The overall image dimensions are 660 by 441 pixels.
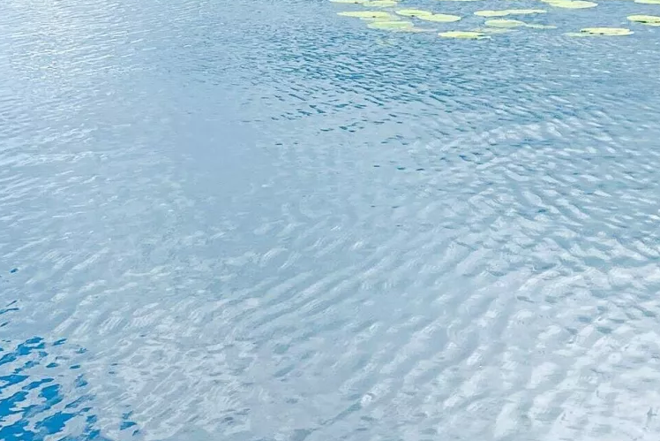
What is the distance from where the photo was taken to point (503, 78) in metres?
11.7

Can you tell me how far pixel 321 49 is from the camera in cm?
1287

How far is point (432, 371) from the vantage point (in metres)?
5.77

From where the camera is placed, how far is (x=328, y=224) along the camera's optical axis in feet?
24.9

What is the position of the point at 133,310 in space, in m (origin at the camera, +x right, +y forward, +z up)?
(-1.07, 6.28, -0.49)

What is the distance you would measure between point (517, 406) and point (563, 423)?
0.74ft

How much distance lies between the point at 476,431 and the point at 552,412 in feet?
1.33

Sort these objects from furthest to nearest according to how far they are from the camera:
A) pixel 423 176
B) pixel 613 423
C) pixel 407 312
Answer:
pixel 423 176 > pixel 407 312 > pixel 613 423

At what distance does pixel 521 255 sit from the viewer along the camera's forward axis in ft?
23.5

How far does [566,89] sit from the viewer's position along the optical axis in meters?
11.2

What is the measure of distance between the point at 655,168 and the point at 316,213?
9.02ft

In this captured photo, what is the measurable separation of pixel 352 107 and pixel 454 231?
313 centimetres

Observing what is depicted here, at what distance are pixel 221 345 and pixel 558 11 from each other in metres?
10.7

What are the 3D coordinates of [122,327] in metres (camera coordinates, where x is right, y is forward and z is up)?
(-1.10, 6.09, -0.57)

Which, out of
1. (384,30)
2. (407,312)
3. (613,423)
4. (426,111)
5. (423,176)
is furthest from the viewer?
(384,30)

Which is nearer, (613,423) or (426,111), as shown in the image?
(613,423)

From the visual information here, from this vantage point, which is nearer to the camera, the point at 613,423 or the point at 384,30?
the point at 613,423

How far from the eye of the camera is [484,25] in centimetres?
1438

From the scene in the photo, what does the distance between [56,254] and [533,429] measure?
3133 mm

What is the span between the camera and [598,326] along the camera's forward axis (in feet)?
20.6

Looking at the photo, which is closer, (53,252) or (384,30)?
(53,252)

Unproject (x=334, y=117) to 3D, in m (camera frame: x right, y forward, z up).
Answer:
(0.04, 10.03, 0.88)

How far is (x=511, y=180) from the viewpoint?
8513 mm
